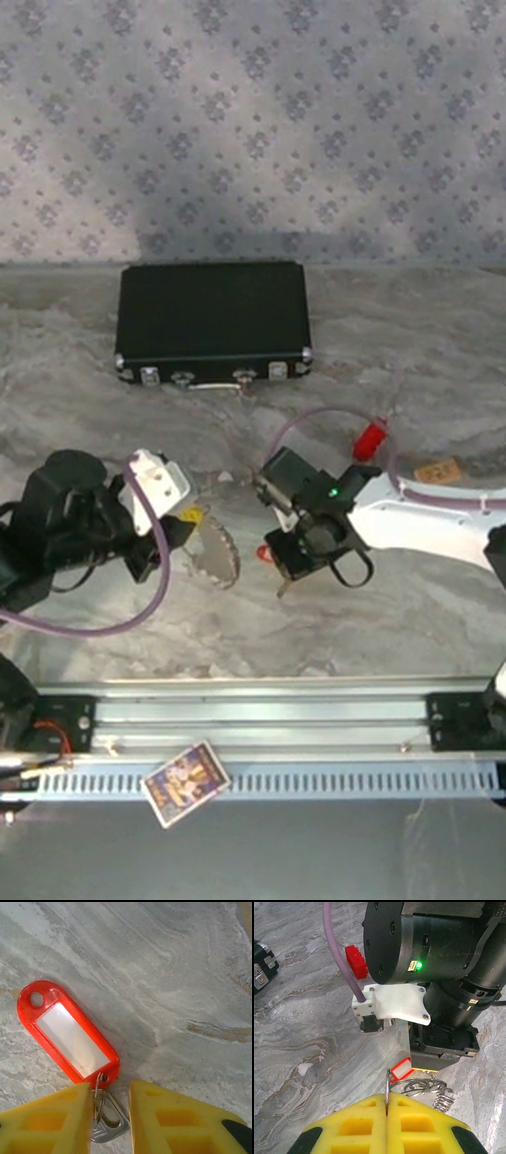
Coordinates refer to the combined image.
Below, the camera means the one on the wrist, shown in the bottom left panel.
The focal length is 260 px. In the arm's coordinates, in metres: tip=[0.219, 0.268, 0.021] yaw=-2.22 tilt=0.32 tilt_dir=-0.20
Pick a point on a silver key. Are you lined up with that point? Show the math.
Silver key: at (108, 1123)
Where the gripper would land: (113, 1086)
Gap right in the image ~ -0.002 m
Gap up in the image ~ -0.017 m
Image right, in the arm's axes = (cos(yaw), sin(yaw)) = (cos(-2.22), sin(-2.22)) = (-0.605, -0.797)
Image up, in the arm's axes = (-sin(yaw), cos(yaw)) = (0.797, -0.605)
Move = gap right * image right + gap up * image up = -0.002 * (-0.605, -0.797) + (-0.017) * (0.797, -0.605) = (-0.012, 0.012) m
Target = tip + move = (0.219, 0.268) + (-0.012, 0.012) = (0.207, 0.280) m
Distance to move = sqrt((-0.012)**2 + 0.012**2) = 0.017 m
Lined up (within 0.02 m)? 0.017 < 0.02, so yes
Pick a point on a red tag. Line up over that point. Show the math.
Red tag: at (68, 1030)
Where the gripper would land: (113, 1086)
Gap right in the image ~ -0.017 m
Gap up in the image ~ 0.022 m
Image right, in the arm's axes = (cos(yaw), sin(yaw)) = (cos(-2.22), sin(-2.22)) = (-0.605, -0.797)
Image up, in the arm's axes = (-sin(yaw), cos(yaw)) = (0.797, -0.605)
Move = gap right * image right + gap up * image up = -0.017 * (-0.605, -0.797) + 0.022 * (0.797, -0.605) = (0.028, 0.000) m
Target = tip + move = (0.219, 0.268) + (0.028, 0.000) = (0.247, 0.268) m
Distance to move = sqrt(0.028**2 + 0.000**2) = 0.028 m
Lined up to begin with (within 0.02 m)? 0.028 >= 0.02, so no
